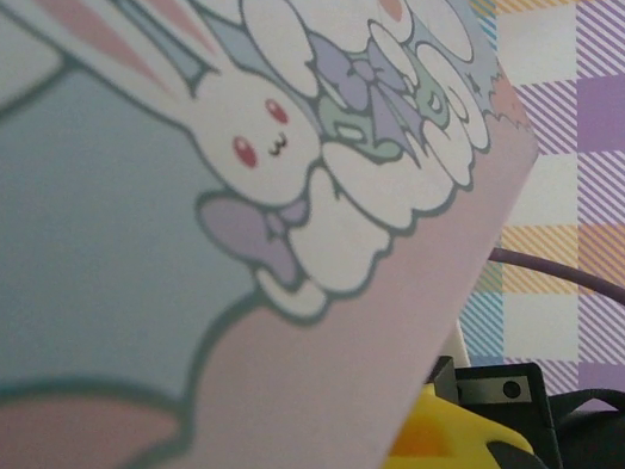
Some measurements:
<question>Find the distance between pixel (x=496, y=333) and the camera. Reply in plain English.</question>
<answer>Approximately 63.9cm.</answer>
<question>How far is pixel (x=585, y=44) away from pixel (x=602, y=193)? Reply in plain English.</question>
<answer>Straight line: 18.4cm.</answer>
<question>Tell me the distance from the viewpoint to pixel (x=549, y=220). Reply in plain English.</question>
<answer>Estimated at 60.3cm.</answer>
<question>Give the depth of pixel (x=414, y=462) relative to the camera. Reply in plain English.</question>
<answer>Somewhere near 6.2cm.</answer>
